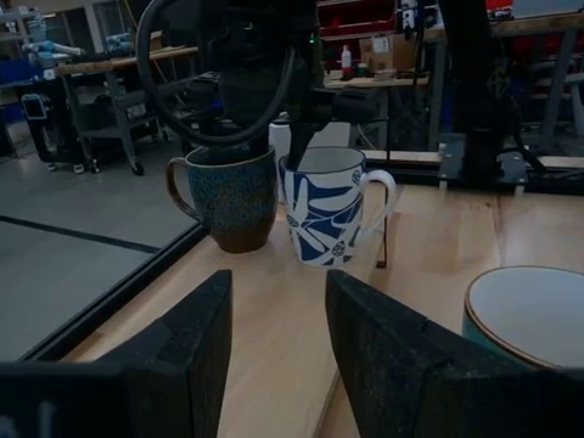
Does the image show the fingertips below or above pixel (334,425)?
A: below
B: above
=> B: above
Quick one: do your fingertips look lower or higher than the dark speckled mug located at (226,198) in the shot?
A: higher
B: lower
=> B: lower
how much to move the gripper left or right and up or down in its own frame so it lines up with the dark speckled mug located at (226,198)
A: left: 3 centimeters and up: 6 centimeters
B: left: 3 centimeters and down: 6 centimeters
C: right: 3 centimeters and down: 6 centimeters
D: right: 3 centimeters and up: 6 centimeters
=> B: left: 3 centimeters and down: 6 centimeters
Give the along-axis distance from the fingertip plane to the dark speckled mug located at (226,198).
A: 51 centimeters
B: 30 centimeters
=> B: 30 centimeters
